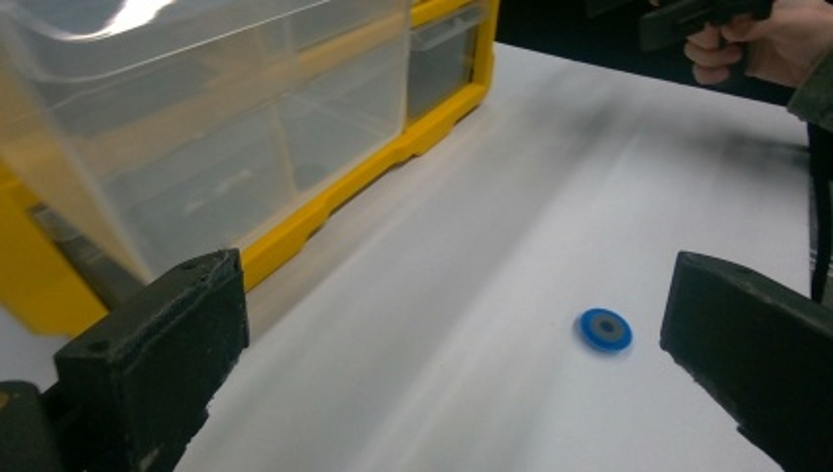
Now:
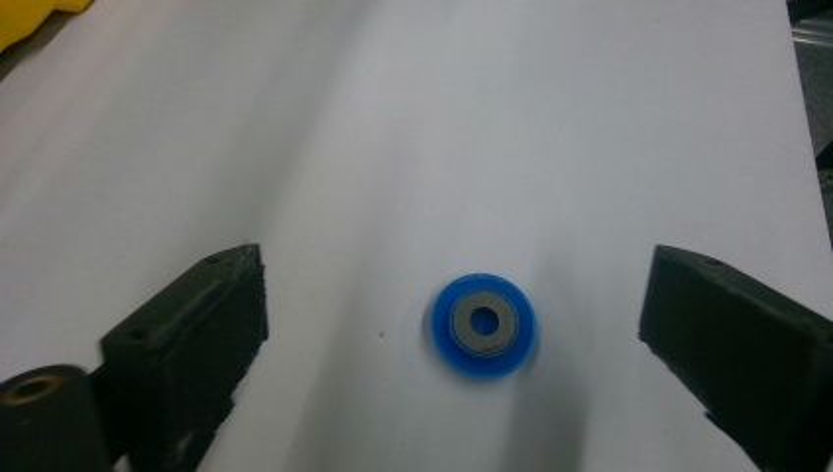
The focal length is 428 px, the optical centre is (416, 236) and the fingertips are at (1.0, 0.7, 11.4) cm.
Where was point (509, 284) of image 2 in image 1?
[621, 316]
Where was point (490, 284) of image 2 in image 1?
[612, 313]
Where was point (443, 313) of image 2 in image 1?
[586, 319]
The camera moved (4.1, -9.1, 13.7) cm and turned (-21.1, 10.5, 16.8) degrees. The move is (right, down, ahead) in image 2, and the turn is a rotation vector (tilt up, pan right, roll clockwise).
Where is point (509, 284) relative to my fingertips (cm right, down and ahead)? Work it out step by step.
Match in image 1: (621, 316)
Lens distortion: small
Without the rotation = (621, 316) rotated by (21.1, -10.5, -16.8) degrees = (526, 109)
Parallax in y = 109 - 284 = -175 px
Pixels from centre = 109 - 236 = -127 px
Depth = (focal length * move down - pixels from centre * move ahead) / parallax = (428 * (-9.1) - (-127) * 13.7) / (-175) = (-3894.8 - (-1739.9)) / (-175) = -2154.9 / (-175) = 12.3 cm
Right of the camera = (x - centre x) * depth / focal length = (509 - 416) * 12.3 / 428 = 2.7 cm
Down from the camera = (y - centre y) * depth / focal length = (284 - 236) * 12.3 / 428 = 1.4 cm
Offset = (right, down, depth) - fingertips = (2.7, 1.4, 12.3) - (1.0, 0.7, 11.4) = (1.7, 0.7, 0.9) cm
If I closed now, would that point be between the fingertips? maybe
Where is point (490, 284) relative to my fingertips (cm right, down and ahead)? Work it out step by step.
Match in image 1: (612, 313)
Lens distortion: small
Without the rotation = (612, 313) rotated by (21.1, -10.5, -16.8) degrees = (518, 109)
Parallax in y = 109 - 284 = -175 px
Pixels from centre = 109 - 236 = -127 px
Depth = (focal length * move down - pixels from centre * move ahead) / parallax = (428 * (-9.1) - (-127) * 13.7) / (-175) = (-3894.8 - (-1739.9)) / (-175) = -2154.9 / (-175) = 12.3 cm
Right of the camera = (x - centre x) * depth / focal length = (490 - 416) * 12.3 / 428 = 2.1 cm
Down from the camera = (y - centre y) * depth / focal length = (284 - 236) * 12.3 / 428 = 1.4 cm
Offset = (right, down, depth) - fingertips = (2.1, 1.4, 12.3) - (1.0, 0.7, 11.4) = (1.1, 0.7, 0.9) cm
If I closed now, would that point be between the fingertips? maybe
